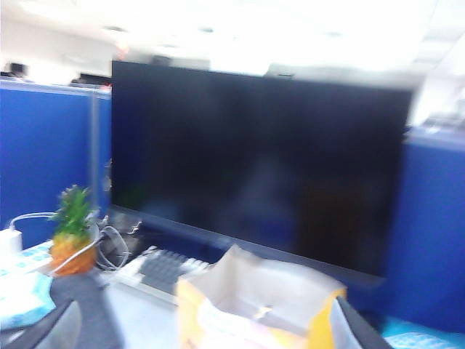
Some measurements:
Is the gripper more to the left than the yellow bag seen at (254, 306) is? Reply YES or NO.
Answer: YES
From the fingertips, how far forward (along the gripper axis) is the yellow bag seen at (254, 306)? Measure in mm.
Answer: 204 mm
